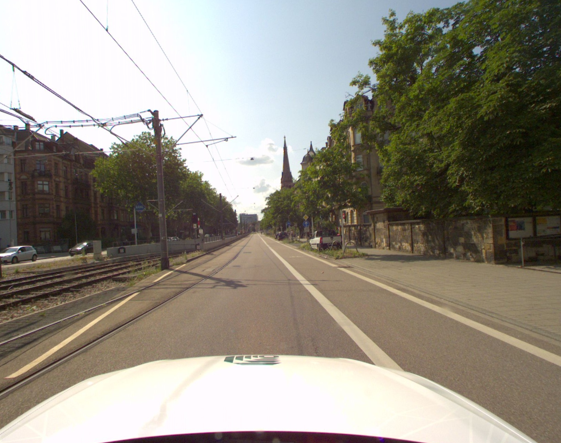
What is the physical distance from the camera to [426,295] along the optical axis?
26.3ft

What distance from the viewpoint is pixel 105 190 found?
55752 mm

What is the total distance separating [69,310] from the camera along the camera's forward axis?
21.7 ft

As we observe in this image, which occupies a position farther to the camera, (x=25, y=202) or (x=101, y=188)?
(x=101, y=188)

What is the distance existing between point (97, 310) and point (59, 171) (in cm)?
5757

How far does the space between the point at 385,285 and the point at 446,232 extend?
7.63 metres

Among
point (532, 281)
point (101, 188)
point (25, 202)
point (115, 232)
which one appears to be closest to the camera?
point (532, 281)

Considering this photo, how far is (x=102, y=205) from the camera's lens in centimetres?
6788

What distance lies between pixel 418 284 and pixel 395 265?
443 centimetres

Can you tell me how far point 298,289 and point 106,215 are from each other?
235 ft

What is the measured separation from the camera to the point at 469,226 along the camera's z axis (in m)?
13.8

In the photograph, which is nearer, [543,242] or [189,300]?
[189,300]

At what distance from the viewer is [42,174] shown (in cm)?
4774

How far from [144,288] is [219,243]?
30694 mm

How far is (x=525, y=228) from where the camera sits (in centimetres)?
1252

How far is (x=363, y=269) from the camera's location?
13.1 meters

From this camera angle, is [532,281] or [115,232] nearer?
[532,281]

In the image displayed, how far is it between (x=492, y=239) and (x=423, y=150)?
5.31 meters

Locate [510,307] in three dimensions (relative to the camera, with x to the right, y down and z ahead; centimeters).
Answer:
(414, 155, 654)

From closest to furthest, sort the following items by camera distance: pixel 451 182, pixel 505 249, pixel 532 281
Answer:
pixel 532 281 < pixel 505 249 < pixel 451 182

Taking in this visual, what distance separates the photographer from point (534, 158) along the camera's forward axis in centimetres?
1079

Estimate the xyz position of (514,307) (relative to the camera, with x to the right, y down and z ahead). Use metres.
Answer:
(4.18, 1.55, 6.49)

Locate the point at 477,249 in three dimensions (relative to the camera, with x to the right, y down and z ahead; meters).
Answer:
(7.31, 1.05, 13.44)
